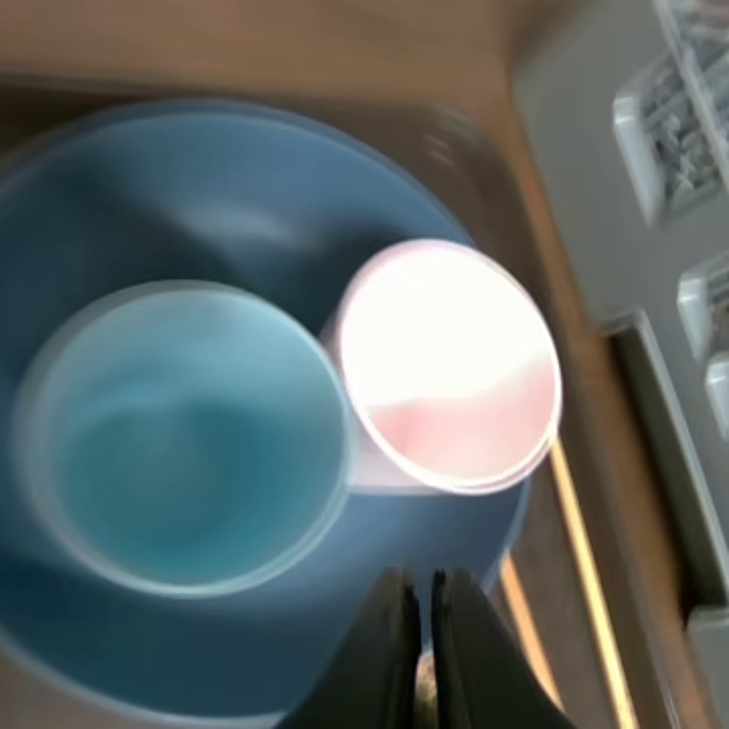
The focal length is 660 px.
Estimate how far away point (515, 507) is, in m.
0.241
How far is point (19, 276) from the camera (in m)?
0.213
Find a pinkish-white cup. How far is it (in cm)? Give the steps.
Position in the image: (436, 337)
Endpoints: (419, 239), (468, 493)
Size in the image = √((468 - 419)² + (493 - 239)²) = 259 px
True size ≈ 8.0 cm
Distance from the camera = focal length · true size / size in the image = 660 · 8.0 / 259 = 20.4 cm
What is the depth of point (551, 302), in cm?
33.2
